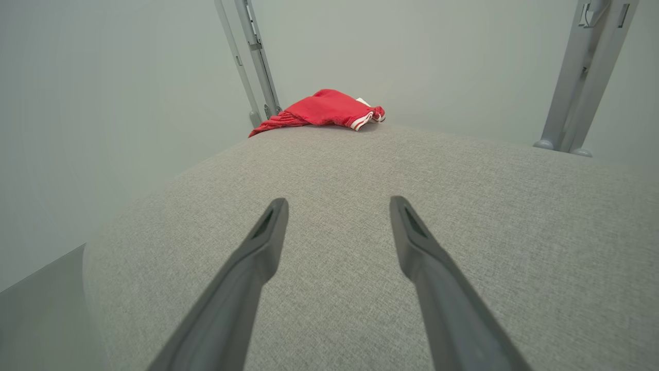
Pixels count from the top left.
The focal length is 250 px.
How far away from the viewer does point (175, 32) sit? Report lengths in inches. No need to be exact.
Close to 32in.
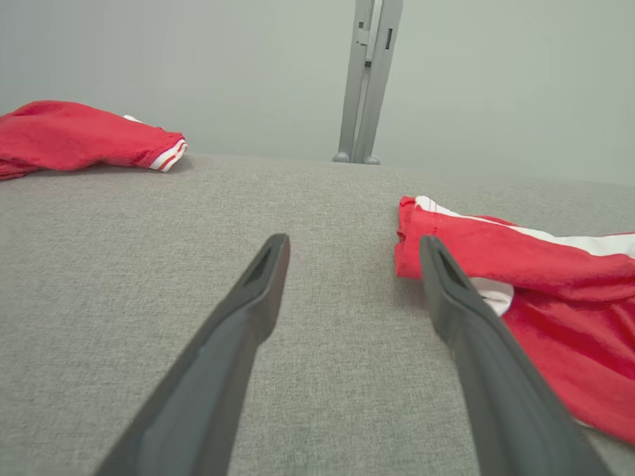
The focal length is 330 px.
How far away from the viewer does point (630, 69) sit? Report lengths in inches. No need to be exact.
Close to 25in.
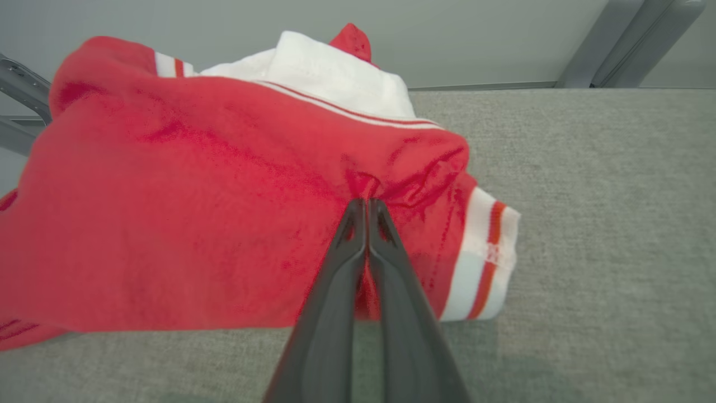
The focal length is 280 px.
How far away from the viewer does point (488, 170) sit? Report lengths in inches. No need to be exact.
Close to 5in.
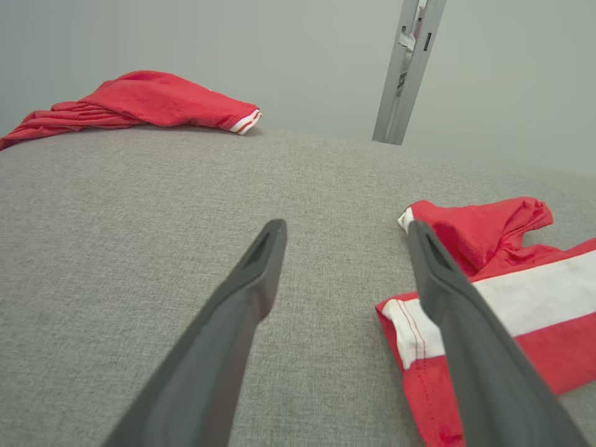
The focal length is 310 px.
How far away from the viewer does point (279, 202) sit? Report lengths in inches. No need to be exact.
Close to 11in.
